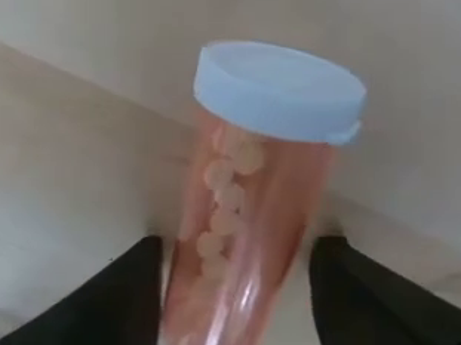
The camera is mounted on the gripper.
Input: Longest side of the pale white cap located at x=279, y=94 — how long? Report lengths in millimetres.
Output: About 30 mm
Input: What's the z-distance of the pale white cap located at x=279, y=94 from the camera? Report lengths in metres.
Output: About 0.077 m
